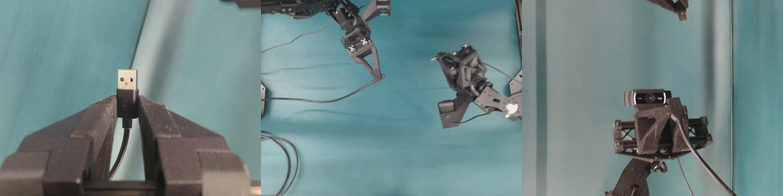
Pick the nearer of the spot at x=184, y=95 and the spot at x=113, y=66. the spot at x=113, y=66
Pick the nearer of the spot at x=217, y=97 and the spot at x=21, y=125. the spot at x=21, y=125
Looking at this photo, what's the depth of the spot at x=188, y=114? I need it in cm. about 53.9 cm
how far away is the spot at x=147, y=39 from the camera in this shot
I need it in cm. about 53.9 cm
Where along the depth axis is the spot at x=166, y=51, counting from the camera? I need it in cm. about 54.2 cm
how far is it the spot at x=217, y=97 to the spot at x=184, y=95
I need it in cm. about 6.7 cm
